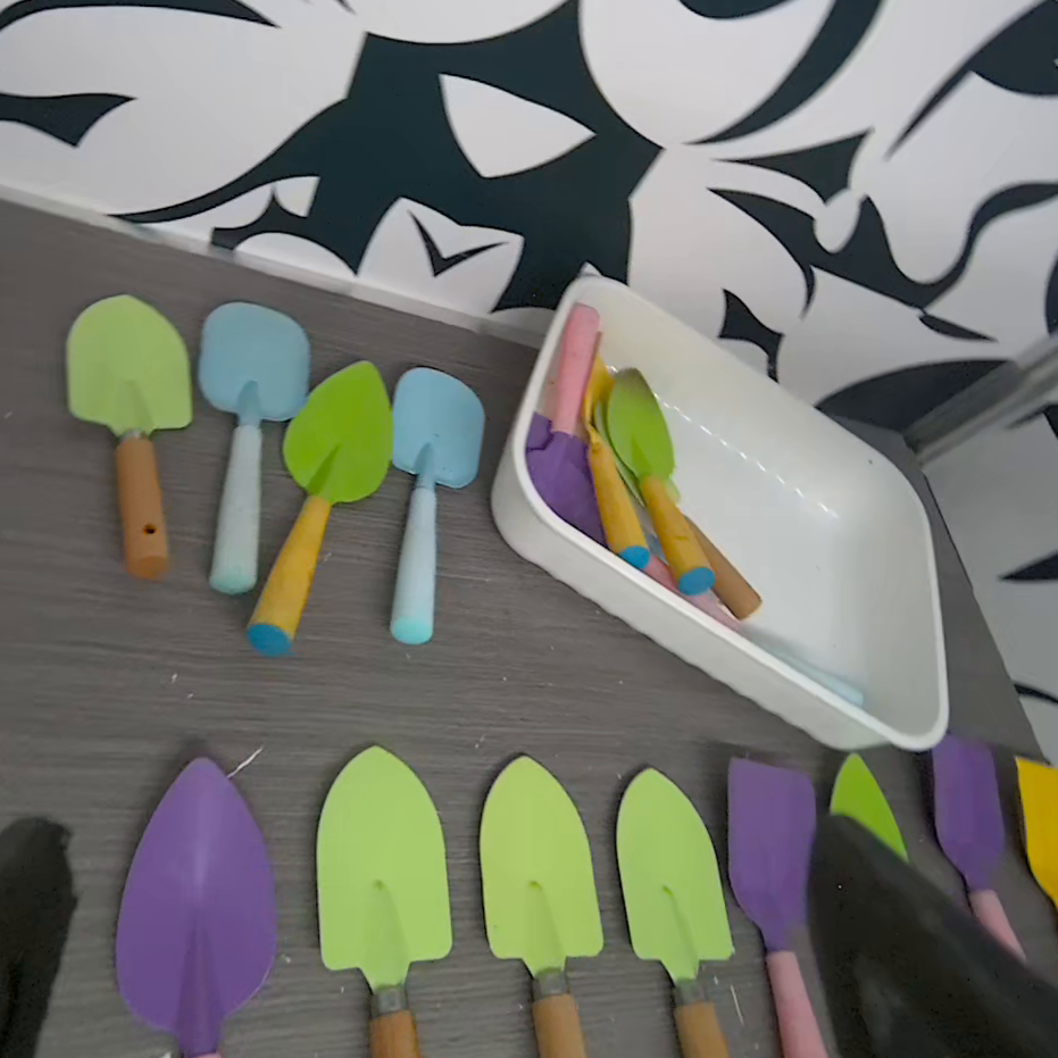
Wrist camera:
Operator: What does the light green blade at (378, 838) measure across?
Robot: about 2.8 inches
Operator: Estimate the camera's range to the purple shovel at (197, 913).
Robot: about 13.9 inches
Operator: How far does the camera sit from the light green blade at (378, 838)?
Robot: about 15.9 inches
Operator: How far is it from the purple shovel at (197, 913) over to the light green blade at (378, 838)?
Robot: about 3.8 inches
